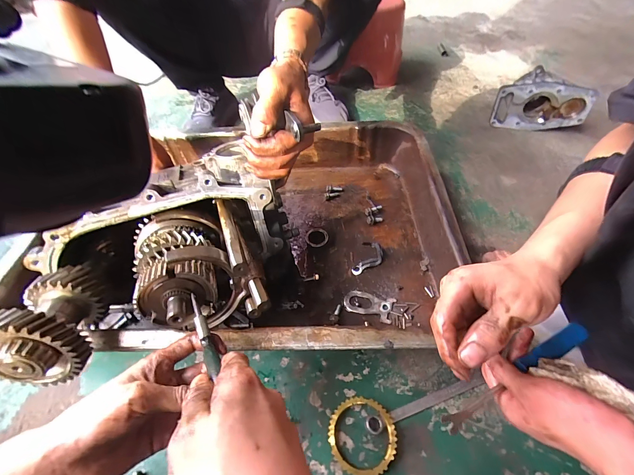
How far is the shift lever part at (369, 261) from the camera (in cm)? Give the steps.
Endpoints: (374, 242), (359, 275)
True size ≈ 6.2 cm
Size in pixels = sqrt((374 - 359)^2 + (275 - 242)^2) = 36 px
Focal length ≈ 290 px
Depth = focal length * true size / size in pixels = 290 * 6.2 / 36 = 49.9 cm
